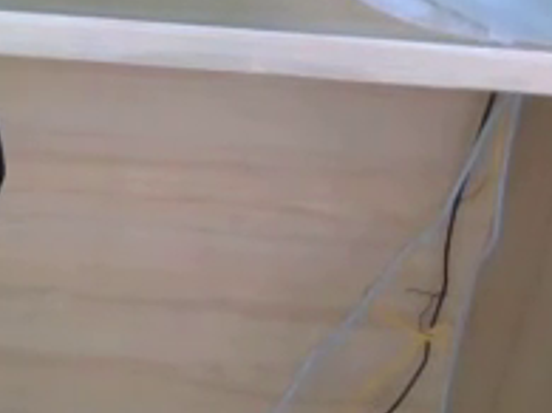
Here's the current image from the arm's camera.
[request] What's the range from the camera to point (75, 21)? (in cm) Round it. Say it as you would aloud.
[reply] thirty-four centimetres
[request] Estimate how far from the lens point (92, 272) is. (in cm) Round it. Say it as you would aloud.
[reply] one hundred seven centimetres
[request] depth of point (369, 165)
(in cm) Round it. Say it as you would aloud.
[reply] ninety-six centimetres
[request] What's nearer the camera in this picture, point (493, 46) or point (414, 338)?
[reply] point (493, 46)
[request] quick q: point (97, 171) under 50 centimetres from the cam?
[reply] no
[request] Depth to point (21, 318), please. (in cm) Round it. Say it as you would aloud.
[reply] one hundred thirteen centimetres
